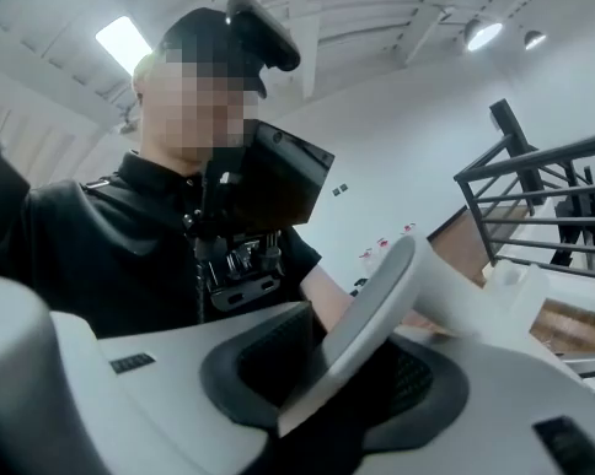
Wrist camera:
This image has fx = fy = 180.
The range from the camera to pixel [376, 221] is 2.29 metres.
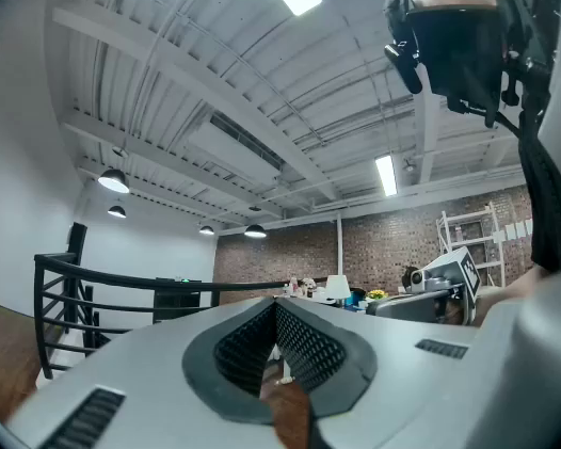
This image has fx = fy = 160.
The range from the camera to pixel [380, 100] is 1.44 metres.
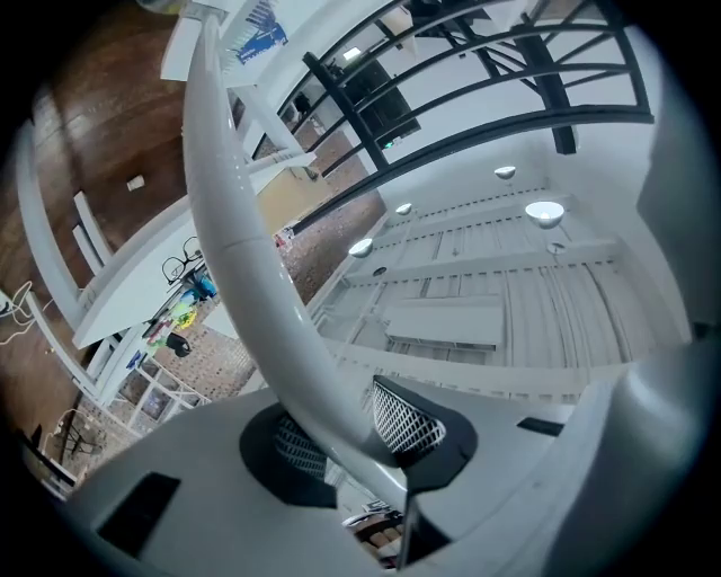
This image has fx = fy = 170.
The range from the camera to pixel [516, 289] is 1.95 metres.
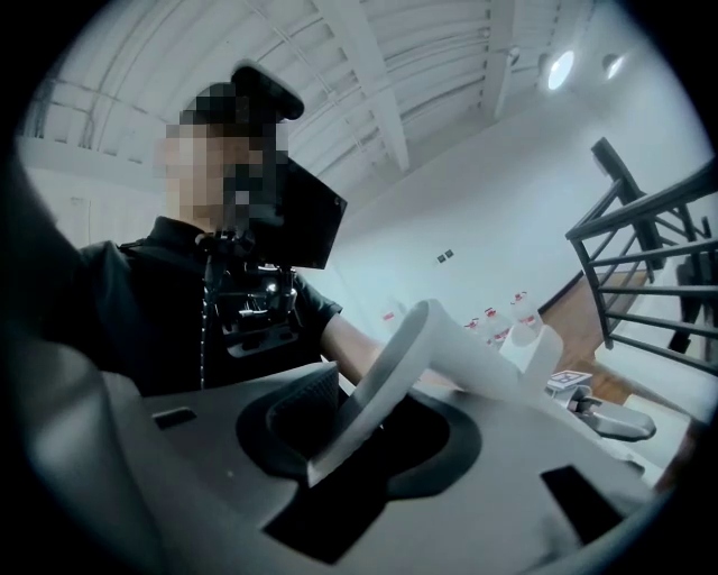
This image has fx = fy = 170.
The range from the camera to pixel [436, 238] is 2.03 metres.
